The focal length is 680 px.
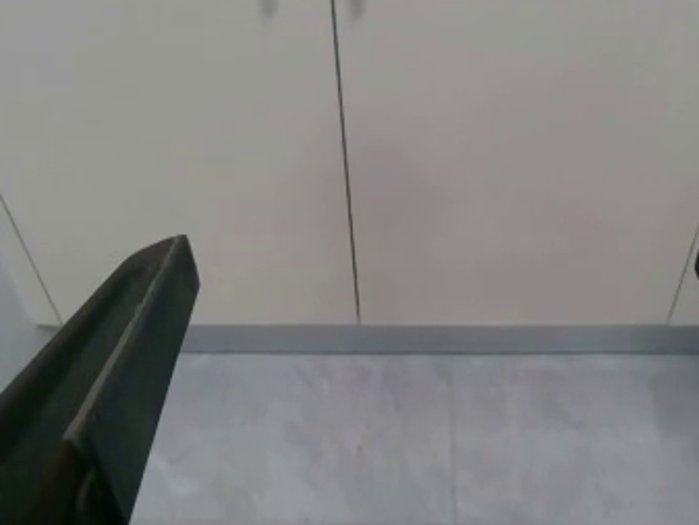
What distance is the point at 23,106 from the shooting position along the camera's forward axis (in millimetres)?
726

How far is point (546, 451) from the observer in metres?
0.867

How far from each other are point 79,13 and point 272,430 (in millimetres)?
553

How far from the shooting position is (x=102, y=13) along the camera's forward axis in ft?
2.167

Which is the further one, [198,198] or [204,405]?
[204,405]

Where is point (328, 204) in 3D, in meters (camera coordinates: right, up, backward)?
(-0.022, 0.066, -0.789)

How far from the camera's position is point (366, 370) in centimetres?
99.6

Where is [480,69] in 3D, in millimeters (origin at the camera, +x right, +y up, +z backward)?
(131, 192, -670)

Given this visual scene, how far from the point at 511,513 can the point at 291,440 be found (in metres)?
0.301

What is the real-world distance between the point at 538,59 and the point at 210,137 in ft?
1.149

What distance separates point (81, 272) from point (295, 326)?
294 mm

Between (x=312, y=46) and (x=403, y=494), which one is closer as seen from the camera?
(x=312, y=46)

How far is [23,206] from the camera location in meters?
0.806

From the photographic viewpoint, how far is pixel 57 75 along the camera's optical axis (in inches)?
27.66

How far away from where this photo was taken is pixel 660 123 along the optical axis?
2.264 ft

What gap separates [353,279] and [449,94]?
0.902 feet

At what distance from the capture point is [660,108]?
2.231ft

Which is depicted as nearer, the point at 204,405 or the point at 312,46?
the point at 312,46

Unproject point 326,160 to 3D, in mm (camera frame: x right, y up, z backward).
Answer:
(-23, 111, -750)

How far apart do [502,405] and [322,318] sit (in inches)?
11.07

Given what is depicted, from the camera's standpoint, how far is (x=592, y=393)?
0.931 metres
